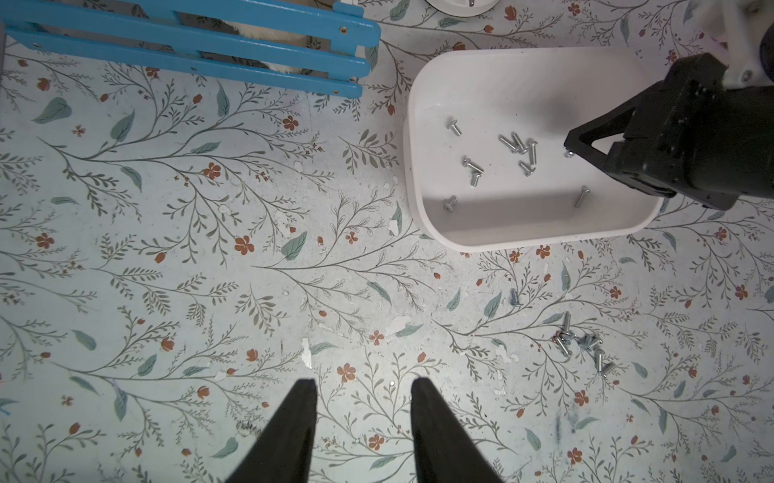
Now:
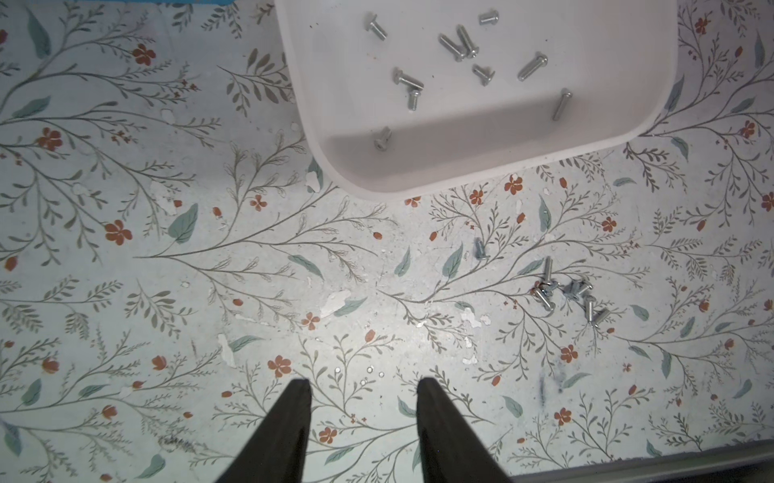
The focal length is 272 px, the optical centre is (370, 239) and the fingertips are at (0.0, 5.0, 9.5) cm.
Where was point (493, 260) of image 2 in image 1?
[524, 308]
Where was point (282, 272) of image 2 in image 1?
[361, 294]
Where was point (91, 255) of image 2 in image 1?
[220, 260]
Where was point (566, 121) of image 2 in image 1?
[585, 209]
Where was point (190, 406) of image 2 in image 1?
[269, 397]
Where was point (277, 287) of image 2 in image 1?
[354, 305]
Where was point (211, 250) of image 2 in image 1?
[310, 268]
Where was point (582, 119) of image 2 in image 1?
[597, 210]
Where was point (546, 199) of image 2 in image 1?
[567, 266]
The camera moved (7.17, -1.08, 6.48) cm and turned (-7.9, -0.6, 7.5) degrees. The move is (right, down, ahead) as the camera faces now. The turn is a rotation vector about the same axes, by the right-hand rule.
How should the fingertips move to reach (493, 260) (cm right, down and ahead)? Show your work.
In image 1: (524, 308)
Lens distortion: small
With the camera's turn undone = (524, 308) rotated by (7.9, 0.6, -7.5) degrees = (530, 249)
Parallax in x = 530 - 493 = 37 px
Pixels from centre = 530 - 370 = 160 px
Depth = (focal length × move right - pixels from centre × move ahead) / parallax = (272 × 7.17 - 160 × 6.48) / 37 = (1950.24 - 1036.8) / 37 = 913.44 / 37 = 24.7 cm
Right of the camera = (x - centre x) × depth / focal length = (493 - 370) × 24.7 / 272 = 11.2 cm
Down from the camera = (y - centre y) × depth / focal length = (260 - 239) × 24.7 / 272 = 1.9 cm
From the fingertips = (right, down, depth) - fingertips = (11.2, 1.9, 24.7) - (0.0, 5.0, 9.5) = (11.2, -3.1, 15.2) cm
If I closed now, would that point be between the fingertips? no
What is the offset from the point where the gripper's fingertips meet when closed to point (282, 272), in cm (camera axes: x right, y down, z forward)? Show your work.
In image 1: (361, 294)
Lens distortion: small
With the camera's turn undone = (361, 294) rotated by (7.9, 0.6, -7.5) degrees = (369, 256)
Parallax in x = 369 - 282 = 87 px
Pixels from centre = 369 - 370 = -1 px
Depth = (focal length × move right - pixels from centre × move ahead) / parallax = (272 × 7.17 - (-1) × 6.48) / 87 = (1950.24 - (-6.48)) / 87 = 1956.72 / 87 = 22.5 cm
Right of the camera ≈ -7.2 cm
Down from the camera ≈ 2.5 cm
From the fingertips = (right, down, depth) - fingertips = (-7.2, 2.5, 22.5) - (0.0, 5.0, 9.5) = (-7.2, -2.5, 13.0) cm
If I closed now, would that point be between the fingertips? no
